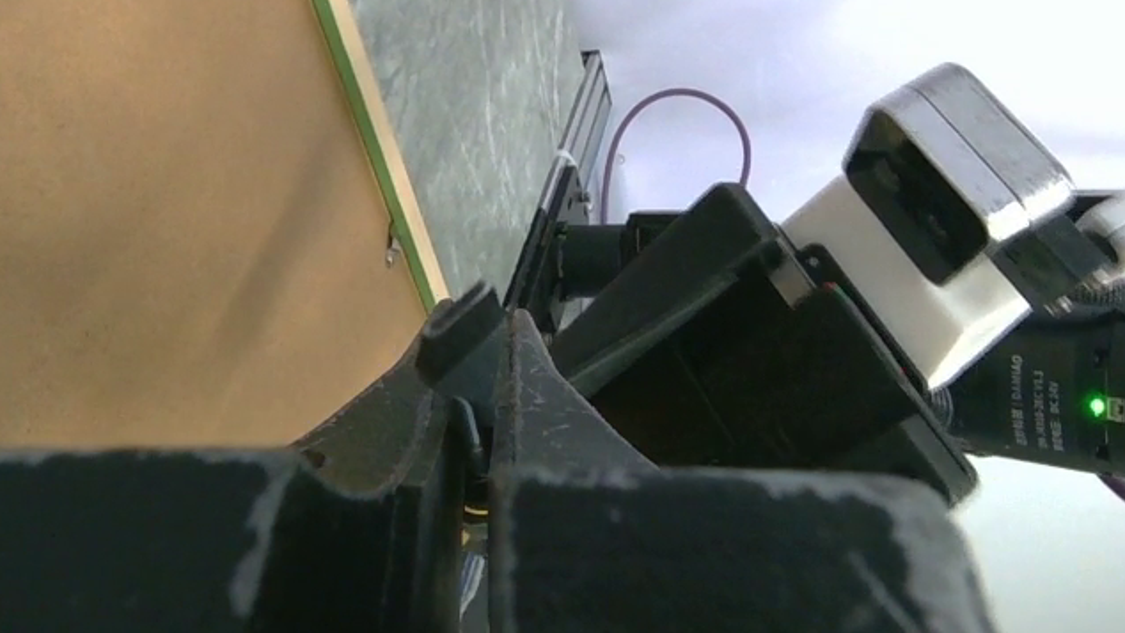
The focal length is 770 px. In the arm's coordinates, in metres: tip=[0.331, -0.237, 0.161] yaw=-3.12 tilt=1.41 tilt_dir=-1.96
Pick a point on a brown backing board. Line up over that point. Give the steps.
Brown backing board: pixel (82, 270)
Spot straight below the gripper: (8, 338)
Error right in the picture ≈ 0.018 m
Error up in the picture ≈ 0.021 m
Picture right, in the arm's axes = (cos(yaw), sin(yaw)) = (cos(-3.12), sin(-3.12)) = (-1.000, -0.022)
Picture up, in the arm's axes = (-sin(yaw), cos(yaw)) = (0.022, -1.000)
Move = error right · picture right + error up · picture up = 0.018 · (-1.000, -0.022) + 0.021 · (0.022, -1.000) = (-0.018, -0.021) m
Goal = tip + move = (0.331, -0.237) + (-0.018, -0.021) = (0.313, -0.258) m
Distance to move = √((-0.018)² + (-0.021)²) = 0.028 m
Lined up to begin with (within 0.02 m)? 0.028 ≥ 0.02, so no
